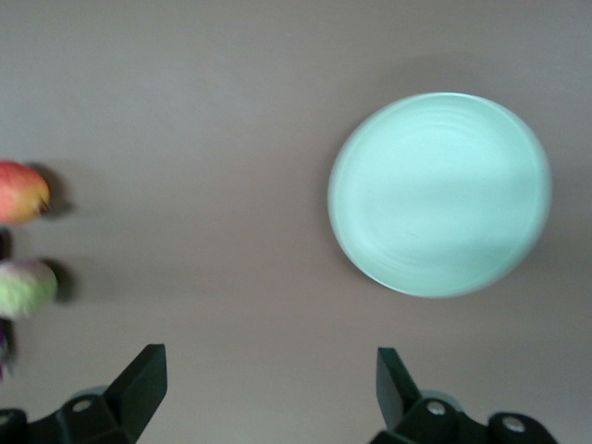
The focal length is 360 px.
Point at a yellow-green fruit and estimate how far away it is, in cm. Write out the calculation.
Location: (28, 281)
Endpoints: (28, 261), (28, 316)
Apparent size = 316 - 261 = 55 px
Real size ≈ 7.3 cm
Depth = focal length × real size / apparent size = 360 × 7.3 / 55 = 47.8 cm
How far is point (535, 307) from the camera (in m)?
0.425
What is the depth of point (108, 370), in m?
0.533
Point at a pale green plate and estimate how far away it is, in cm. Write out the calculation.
Location: (440, 182)
Endpoints: (328, 194), (549, 194)
Apparent size = 549 - 328 = 221 px
Real size ≈ 24.6 cm
Depth = focal length × real size / apparent size = 360 × 24.6 / 221 = 40.1 cm
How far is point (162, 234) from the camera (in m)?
0.471
